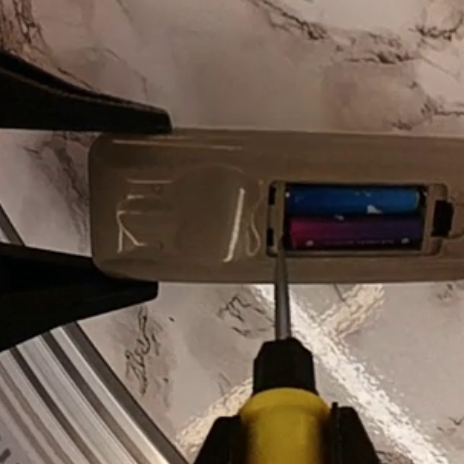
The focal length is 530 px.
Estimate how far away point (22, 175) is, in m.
0.258
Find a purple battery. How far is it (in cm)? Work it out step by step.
Position in the image: (313, 233)
Edges: (288, 234), (421, 233)
Size in pixels = sqrt((421 - 288)^2 + (234 - 233)^2) = 133 px
Real size: about 4.2 cm
Depth = focal length * real size / size in pixels = 530 * 4.2 / 133 = 16.7 cm
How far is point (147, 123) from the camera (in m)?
0.149
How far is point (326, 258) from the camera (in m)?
0.157
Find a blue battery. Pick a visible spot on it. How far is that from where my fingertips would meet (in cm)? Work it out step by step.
Where the fingertips would meet: pixel (280, 431), depth: about 9.4 cm
Blue battery: pixel (308, 201), depth: about 15.5 cm
Forward = object depth - fingertip depth = 15.5 - 9.4 = 6.1 cm
Right of the fingertips: about 1.0 cm
Down from the fingertips: about -4.1 cm
Total distance = sqrt(forward^2 + right^2 + down^2) = sqrt(6.1^2 + 1.0^2 + (-4.1)^2) = 7.4 cm
